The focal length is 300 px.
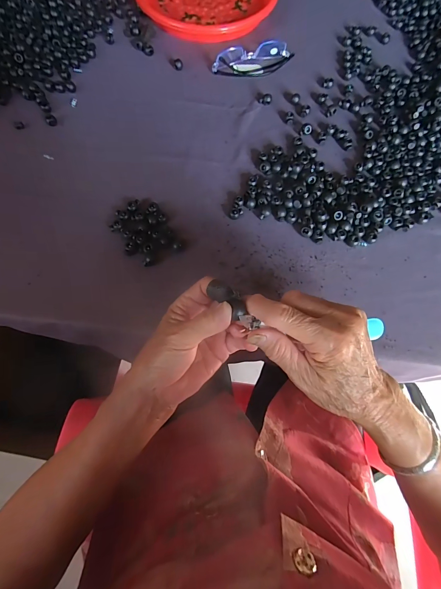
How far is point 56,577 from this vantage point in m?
0.262

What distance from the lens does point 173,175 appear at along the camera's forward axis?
0.432 m

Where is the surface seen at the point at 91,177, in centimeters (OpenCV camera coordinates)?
(-18.3, -16.6, 42.4)

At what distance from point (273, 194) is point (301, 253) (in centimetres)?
9.3

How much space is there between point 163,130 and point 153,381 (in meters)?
0.385

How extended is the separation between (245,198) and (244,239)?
5.9cm

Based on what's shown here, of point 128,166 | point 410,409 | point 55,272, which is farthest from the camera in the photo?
point 128,166

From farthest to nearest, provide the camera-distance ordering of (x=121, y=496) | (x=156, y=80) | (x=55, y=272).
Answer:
(x=156, y=80) > (x=55, y=272) > (x=121, y=496)

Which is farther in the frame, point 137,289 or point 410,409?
point 137,289

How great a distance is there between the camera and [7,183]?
0.419 m

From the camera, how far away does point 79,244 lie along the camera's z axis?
38.7 cm

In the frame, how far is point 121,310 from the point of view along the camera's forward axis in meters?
0.385

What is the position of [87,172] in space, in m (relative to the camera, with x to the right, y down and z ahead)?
(-0.191, -0.175, 0.427)

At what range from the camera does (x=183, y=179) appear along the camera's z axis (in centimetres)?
43.1

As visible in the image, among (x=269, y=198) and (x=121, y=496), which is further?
(x=269, y=198)

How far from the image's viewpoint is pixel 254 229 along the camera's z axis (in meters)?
0.403

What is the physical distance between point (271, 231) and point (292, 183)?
78 mm

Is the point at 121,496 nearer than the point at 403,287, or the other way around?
the point at 121,496

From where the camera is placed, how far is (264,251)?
0.394 meters

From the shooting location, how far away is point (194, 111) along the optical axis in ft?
1.554

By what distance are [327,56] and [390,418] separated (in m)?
0.591

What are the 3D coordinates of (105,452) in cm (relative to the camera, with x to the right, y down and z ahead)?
(-10.0, 13.7, 25.9)

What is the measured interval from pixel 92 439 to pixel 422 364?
1.212ft
